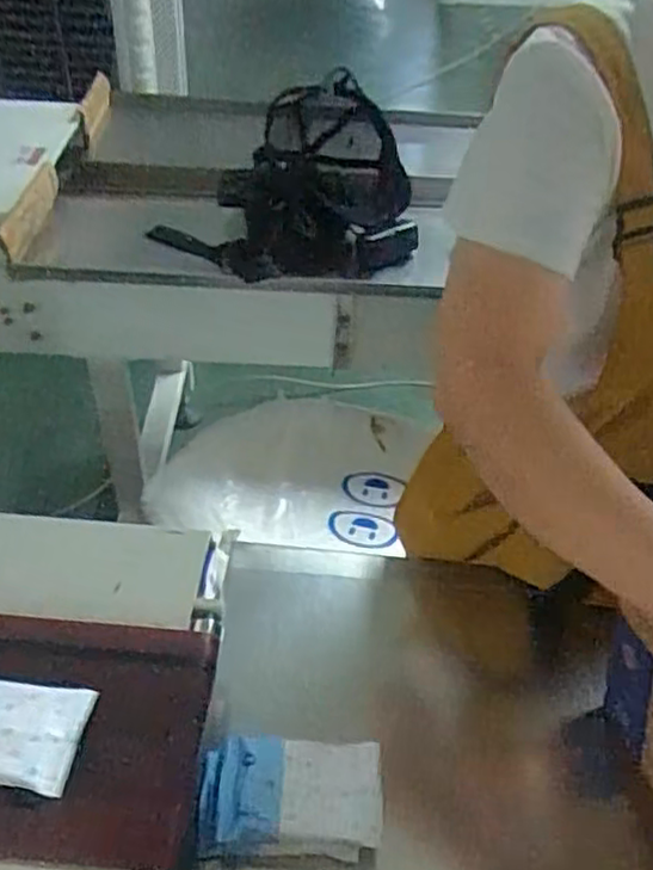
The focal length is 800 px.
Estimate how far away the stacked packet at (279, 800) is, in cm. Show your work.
Edges: (198, 800), (383, 800)
Physical size ≈ 15.9 cm
Size in pixels = 383 − 198 = 185 px
Distance from the camera = focal length × physical size ÷ size in pixels = 800 × 15.9 ÷ 185 = 68.8 cm
